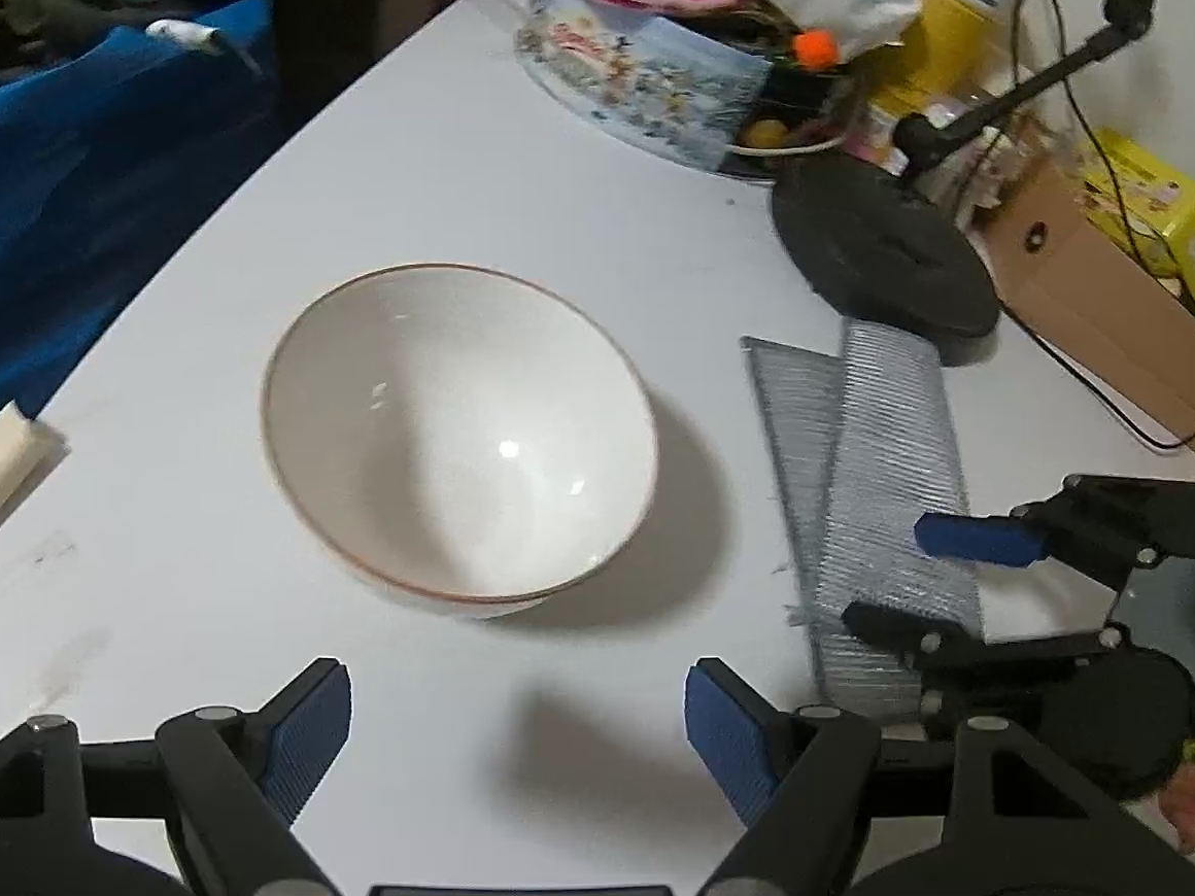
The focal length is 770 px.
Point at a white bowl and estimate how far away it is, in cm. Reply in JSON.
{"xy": [461, 435], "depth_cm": 26.2}
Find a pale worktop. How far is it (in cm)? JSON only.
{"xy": [423, 141], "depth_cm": 37.4}
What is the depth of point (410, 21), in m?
0.501
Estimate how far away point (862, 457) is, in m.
0.323
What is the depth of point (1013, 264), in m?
0.460
